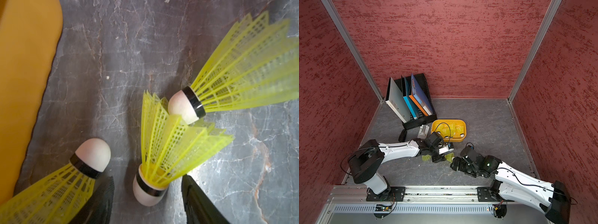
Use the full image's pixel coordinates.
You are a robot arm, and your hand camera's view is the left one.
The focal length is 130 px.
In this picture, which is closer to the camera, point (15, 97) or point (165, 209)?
point (15, 97)

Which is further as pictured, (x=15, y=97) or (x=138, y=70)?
(x=138, y=70)

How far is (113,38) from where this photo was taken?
0.124 metres

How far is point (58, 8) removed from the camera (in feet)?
0.351

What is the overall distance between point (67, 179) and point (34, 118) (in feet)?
0.210

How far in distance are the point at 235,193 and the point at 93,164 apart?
12.8 centimetres

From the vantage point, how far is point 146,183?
0.091m

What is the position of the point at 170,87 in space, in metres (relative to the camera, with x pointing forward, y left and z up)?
(0.123, -0.020, 0.023)

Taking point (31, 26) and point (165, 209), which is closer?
point (31, 26)

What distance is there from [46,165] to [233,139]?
177 millimetres

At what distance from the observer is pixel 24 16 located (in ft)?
0.254

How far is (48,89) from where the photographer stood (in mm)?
119

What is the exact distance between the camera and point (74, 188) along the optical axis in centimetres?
8.6

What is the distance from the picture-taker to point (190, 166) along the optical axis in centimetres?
8.6

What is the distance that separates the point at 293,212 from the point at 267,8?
0.189 m

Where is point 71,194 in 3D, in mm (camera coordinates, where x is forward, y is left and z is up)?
(83, 52, -51)

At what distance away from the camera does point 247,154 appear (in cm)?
12.1
